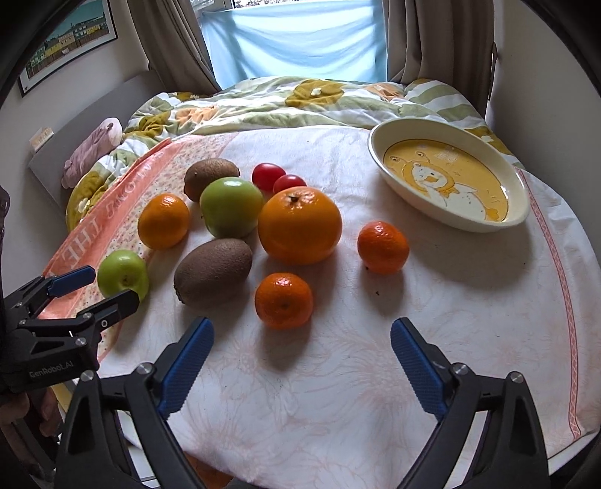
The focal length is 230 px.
Input: Let me know whether the small orange fruit at column 282, row 298 exceeds 20 millimeters in width. (yes/no)
Output: Yes.
Input: How far is the small red tomato at column 284, row 182 from me, looking through this camera?
Output: About 203 millimeters.
Input: What's nearer the camera in this picture, the small orange fruit at column 282, row 298 or the green fruit at column 230, row 202?
Output: The small orange fruit.
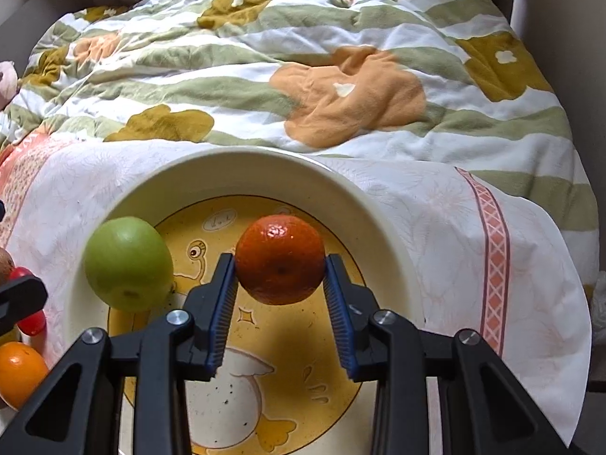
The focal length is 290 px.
Input: How far is the flowered quilt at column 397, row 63 from me, looking through this camera?
Output: About 463 millimeters.
Input: What's nearer the camera in this picture, the green fruit at column 126, row 258 or the small orange fruit at column 279, row 251?
Output: The small orange fruit.
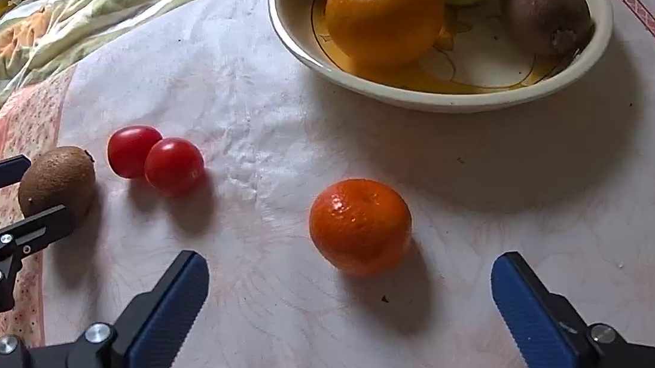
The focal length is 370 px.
Input: How far is the small orange fruit at column 358, row 217 from me, looking through this camera?
Output: About 128 millimeters.
